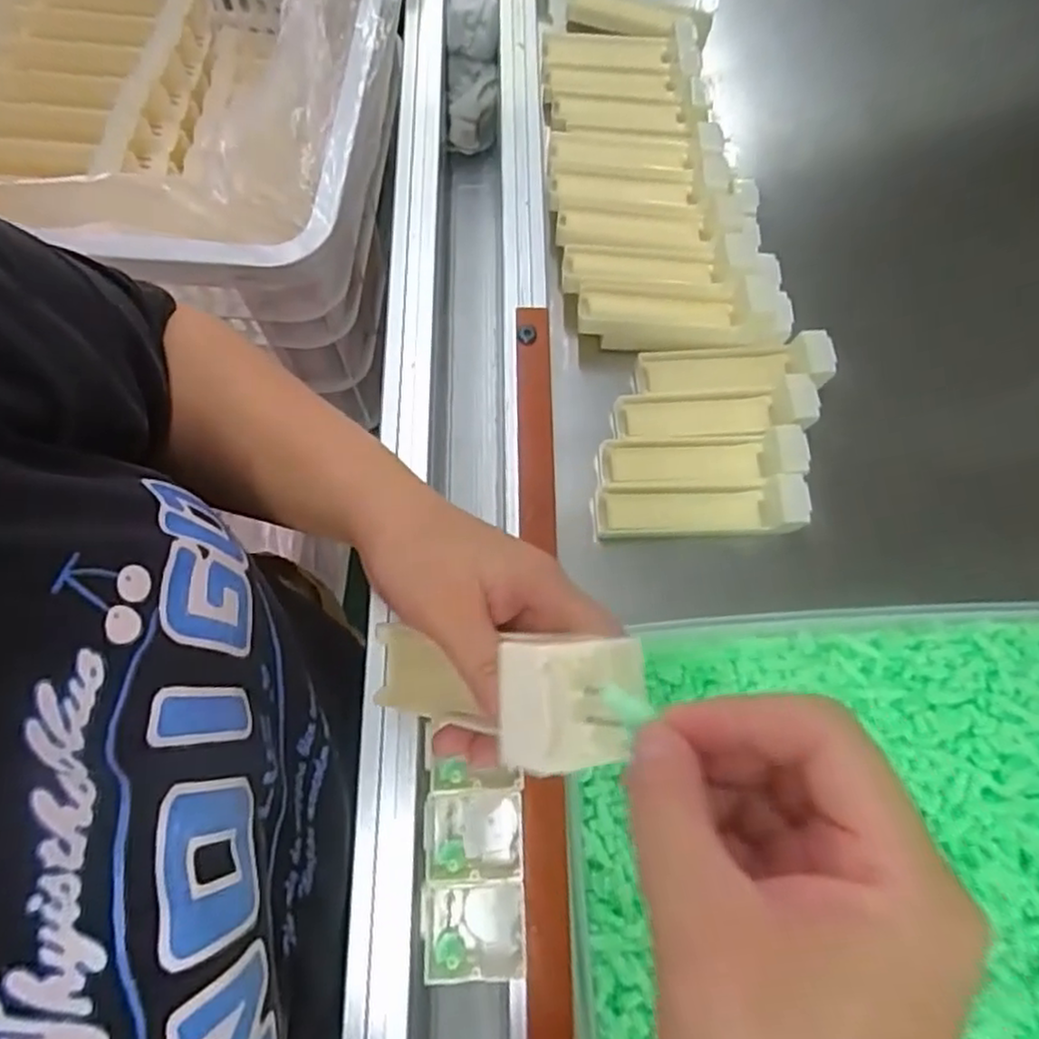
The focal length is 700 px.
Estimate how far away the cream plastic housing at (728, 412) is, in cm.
53.0
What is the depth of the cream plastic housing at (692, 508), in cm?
50.2
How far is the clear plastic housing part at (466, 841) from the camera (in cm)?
32.3
